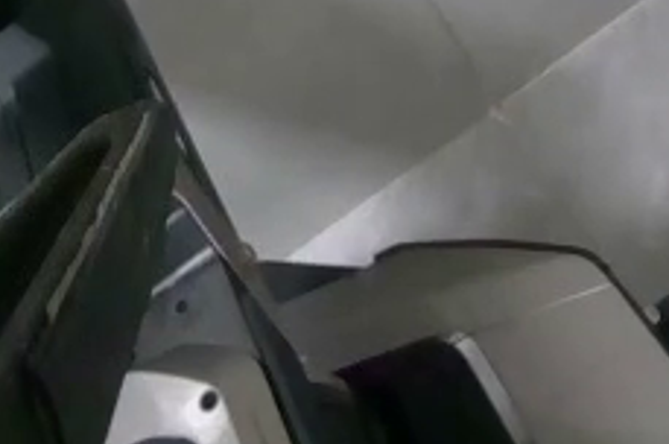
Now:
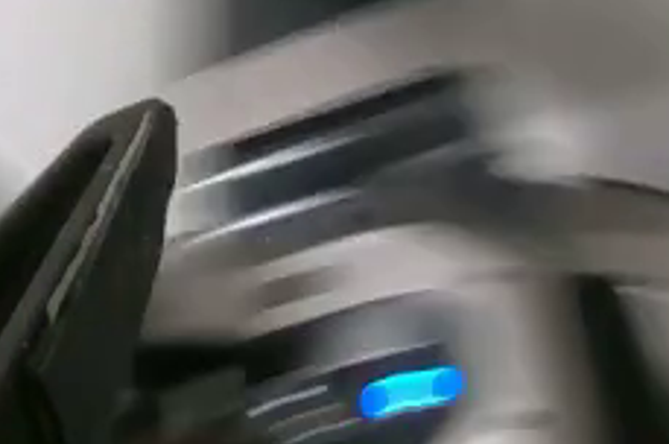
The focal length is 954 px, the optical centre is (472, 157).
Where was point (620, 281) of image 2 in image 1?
[444, 341]
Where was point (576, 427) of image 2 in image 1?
out of view
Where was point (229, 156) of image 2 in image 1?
out of view
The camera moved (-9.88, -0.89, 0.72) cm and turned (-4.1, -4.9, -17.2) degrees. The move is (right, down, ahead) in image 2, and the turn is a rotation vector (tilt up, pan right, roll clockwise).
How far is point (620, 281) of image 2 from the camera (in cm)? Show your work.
In image 1: (444, 341)
Lens distortion: small
With the camera's turn undone = (444, 341) rotated by (4.1, 4.9, 17.2) degrees = (482, 268)
Shift in x = 482 - 620 = -138 px
Pixels from centre = 482 - 472 = 10 px
Depth = (focal length * move right - pixels from centre * move ahead) / shift = (954 * (-9.88) - 10 * 0.72) / (-138) = (-9425.52 - 7.2) / (-138) = -9432.72 / (-138) = 68.4 cm
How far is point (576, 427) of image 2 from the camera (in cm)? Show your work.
In image 1: out of view, so can't triangulate
Estimated depth ~ 35.8 cm
